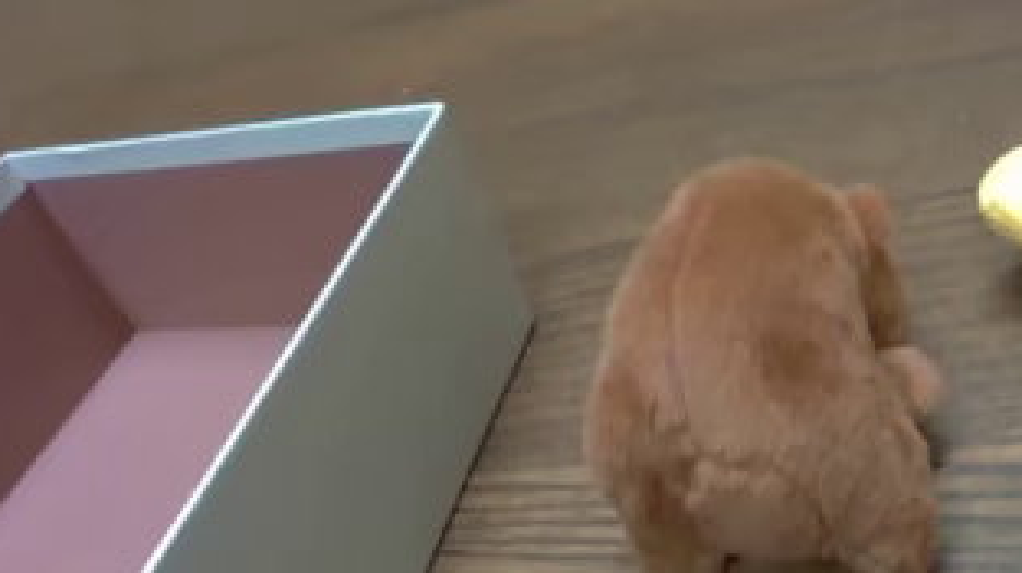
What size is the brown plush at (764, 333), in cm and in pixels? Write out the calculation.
Real span ≈ 9.7 cm
Opposite edges: (764, 162), (764, 558)
Apparent span = 558 - 162 = 396 px
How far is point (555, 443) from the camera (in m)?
0.343
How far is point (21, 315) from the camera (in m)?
0.398
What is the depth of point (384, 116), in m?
0.333
